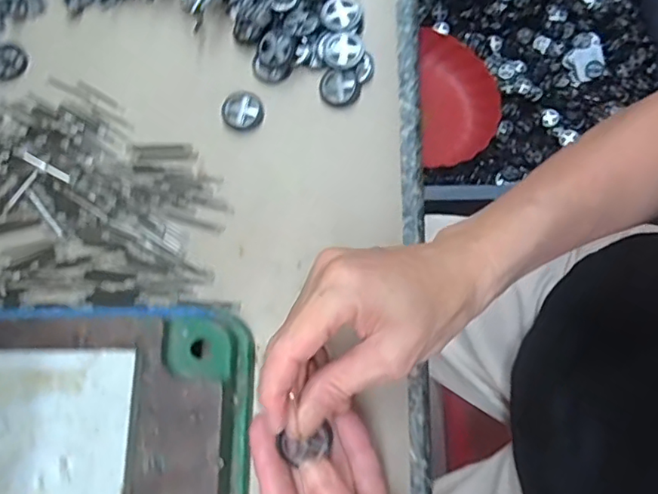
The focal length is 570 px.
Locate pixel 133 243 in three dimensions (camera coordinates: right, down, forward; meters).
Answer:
(-0.125, -0.002, 0.370)

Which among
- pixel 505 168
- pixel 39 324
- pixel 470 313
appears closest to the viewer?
pixel 470 313

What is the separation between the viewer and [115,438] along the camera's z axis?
28.9 centimetres

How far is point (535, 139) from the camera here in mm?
818

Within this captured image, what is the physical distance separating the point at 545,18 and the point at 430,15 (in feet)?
0.583

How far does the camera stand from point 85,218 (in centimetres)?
37.3

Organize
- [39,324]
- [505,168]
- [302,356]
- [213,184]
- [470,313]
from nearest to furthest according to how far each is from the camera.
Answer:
[302,356]
[470,313]
[39,324]
[213,184]
[505,168]

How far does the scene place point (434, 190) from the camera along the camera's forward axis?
2.475 feet

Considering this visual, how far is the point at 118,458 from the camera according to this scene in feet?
0.937

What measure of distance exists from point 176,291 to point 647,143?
0.957 ft

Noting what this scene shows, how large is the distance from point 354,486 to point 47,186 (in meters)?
0.271

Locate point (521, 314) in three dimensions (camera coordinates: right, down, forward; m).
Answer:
(0.171, 0.060, 0.501)

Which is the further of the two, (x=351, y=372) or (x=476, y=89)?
(x=476, y=89)

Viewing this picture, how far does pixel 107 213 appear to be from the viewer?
0.374m

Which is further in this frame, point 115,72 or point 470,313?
point 115,72

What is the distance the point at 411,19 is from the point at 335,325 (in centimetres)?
25.3

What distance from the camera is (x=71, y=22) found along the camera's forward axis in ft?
1.378

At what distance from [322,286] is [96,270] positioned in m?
0.186

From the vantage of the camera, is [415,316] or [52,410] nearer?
[415,316]

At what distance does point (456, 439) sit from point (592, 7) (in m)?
0.691

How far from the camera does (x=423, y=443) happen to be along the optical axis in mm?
329

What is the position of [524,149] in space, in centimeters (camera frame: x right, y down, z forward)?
(28.4, -14.2, 81.8)

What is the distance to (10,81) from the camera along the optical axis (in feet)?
1.342
